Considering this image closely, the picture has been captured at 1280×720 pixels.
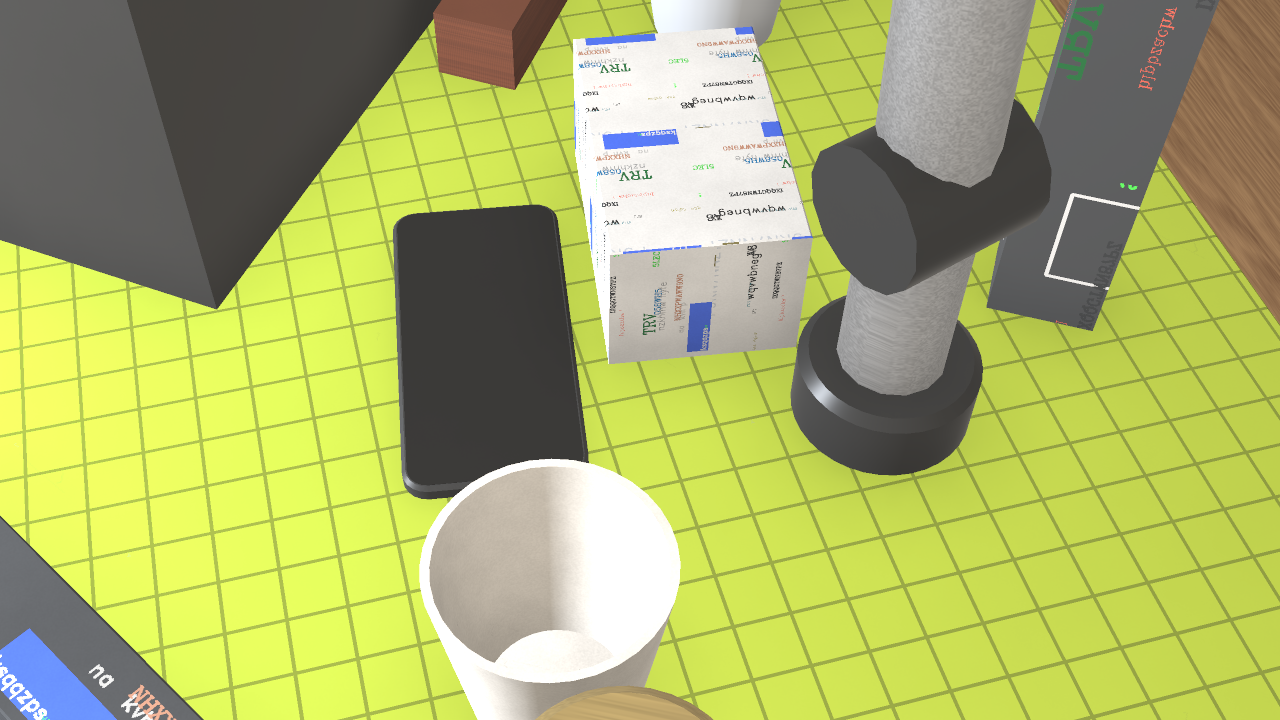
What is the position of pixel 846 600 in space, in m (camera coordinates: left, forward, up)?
(-0.076, 0.564, -0.088)

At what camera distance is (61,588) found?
0.52 meters

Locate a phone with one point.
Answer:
[483,346]

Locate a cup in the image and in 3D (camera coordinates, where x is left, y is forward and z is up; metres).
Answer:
[548, 584], at (0.032, 0.531, -0.078)

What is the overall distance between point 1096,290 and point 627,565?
24.6 cm

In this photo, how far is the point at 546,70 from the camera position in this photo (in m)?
0.75

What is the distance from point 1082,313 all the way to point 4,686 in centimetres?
43.4

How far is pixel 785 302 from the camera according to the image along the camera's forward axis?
616 mm

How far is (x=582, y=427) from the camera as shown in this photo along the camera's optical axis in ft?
1.97

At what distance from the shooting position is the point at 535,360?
2.039 feet

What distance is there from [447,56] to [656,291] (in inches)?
8.08

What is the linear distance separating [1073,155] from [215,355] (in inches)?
13.76

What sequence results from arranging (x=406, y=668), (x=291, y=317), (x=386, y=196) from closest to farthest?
1. (x=406, y=668)
2. (x=291, y=317)
3. (x=386, y=196)

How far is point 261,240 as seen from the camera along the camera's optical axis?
66.6 centimetres

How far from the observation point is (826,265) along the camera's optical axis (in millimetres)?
669

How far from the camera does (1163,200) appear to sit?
69.9cm

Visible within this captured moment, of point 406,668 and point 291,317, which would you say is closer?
point 406,668

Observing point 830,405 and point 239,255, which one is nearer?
point 830,405

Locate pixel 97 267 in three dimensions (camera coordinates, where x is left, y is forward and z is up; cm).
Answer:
(23.1, 65.6, 3.9)
